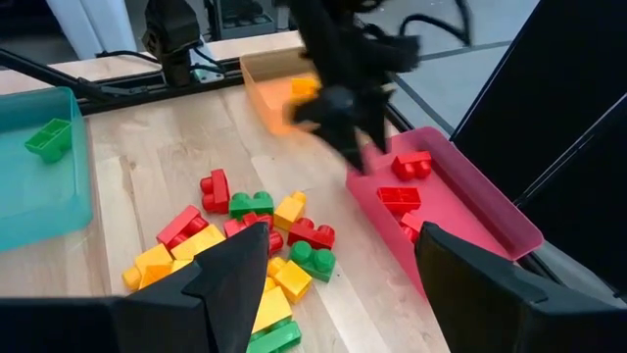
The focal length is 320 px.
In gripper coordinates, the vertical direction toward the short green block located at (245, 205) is down.
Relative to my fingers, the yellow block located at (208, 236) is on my left.
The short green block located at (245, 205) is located 36.4 centimetres from the end effector's fingertips.
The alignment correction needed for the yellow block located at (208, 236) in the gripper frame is 15.2 centimetres to the left and 16.3 centimetres down.
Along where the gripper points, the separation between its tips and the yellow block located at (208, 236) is 26.8 centimetres.
